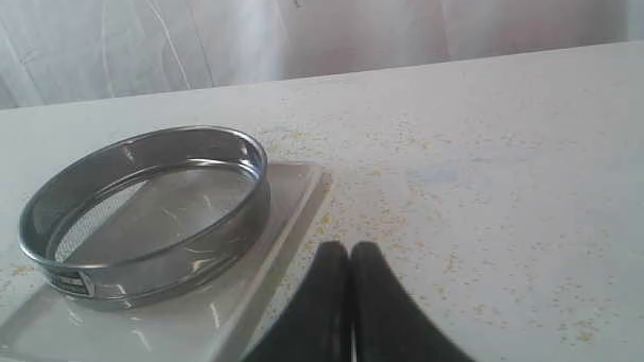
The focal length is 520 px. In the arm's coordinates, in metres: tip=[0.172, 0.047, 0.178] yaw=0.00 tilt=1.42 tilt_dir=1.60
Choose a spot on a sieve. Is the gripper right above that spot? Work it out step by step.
Sieve: pixel (144, 211)
Spot straight below the gripper: below the picture
Offset right in the picture ≈ -0.217 m
Offset up in the picture ≈ 0.321 m
Picture right, in the arm's axes = (cos(yaw), sin(yaw)) = (cos(0.00), sin(0.00)) = (1.000, 0.000)
Picture up, in the arm's axes = (-sin(yaw), cos(yaw)) = (0.000, 1.000)
Move = offset right · picture right + offset up · picture up = -0.217 · (1.000, 0.000) + 0.321 · (0.000, 1.000) = (-0.217, 0.321) m
Goal = tip + move = (0.172, 0.047) + (-0.217, 0.321) = (-0.045, 0.368) m
Length of the move = √((-0.217)² + 0.321²) = 0.387 m
Lined up (within 0.02 m)? 0.387 ≥ 0.02, so no
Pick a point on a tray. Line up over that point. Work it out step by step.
Tray: pixel (160, 341)
Spot straight below the gripper: below the picture
Offset right in the picture ≈ -0.153 m
Offset up in the picture ≈ 0.161 m
Picture right, in the arm's axes = (cos(yaw), sin(yaw)) = (cos(0.00), sin(0.00)) = (1.000, 0.000)
Picture up, in the arm's axes = (-sin(yaw), cos(yaw)) = (0.000, 1.000)
Move = offset right · picture right + offset up · picture up = -0.153 · (1.000, 0.000) + 0.161 · (0.000, 1.000) = (-0.153, 0.161) m
Goal = tip + move = (0.172, 0.047) + (-0.153, 0.161) = (0.019, 0.208) m
Length of the move = √((-0.153)² + 0.161²) = 0.222 m
Lined up before the move (within 0.02 m)? 0.222 ≥ 0.02, so no
